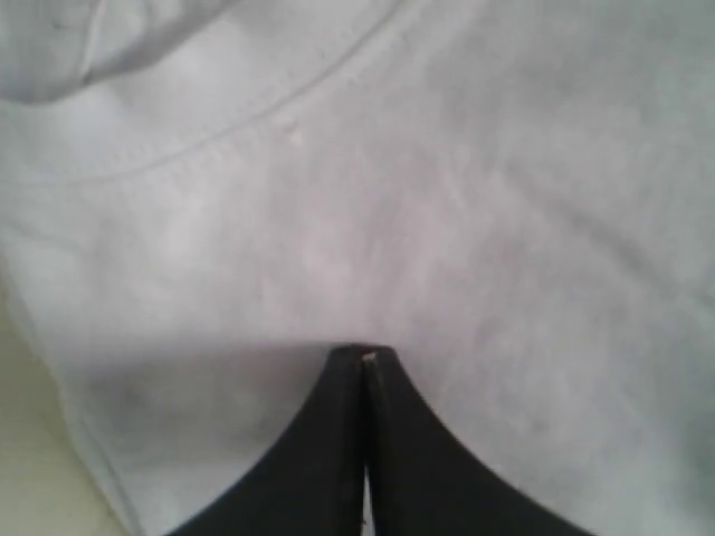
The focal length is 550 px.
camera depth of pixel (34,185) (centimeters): 12
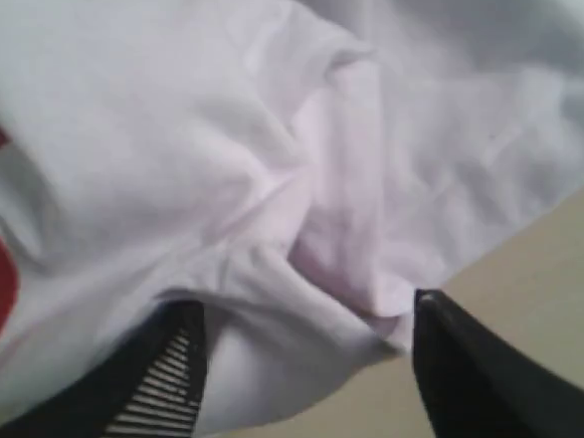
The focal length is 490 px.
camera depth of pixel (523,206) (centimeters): 16
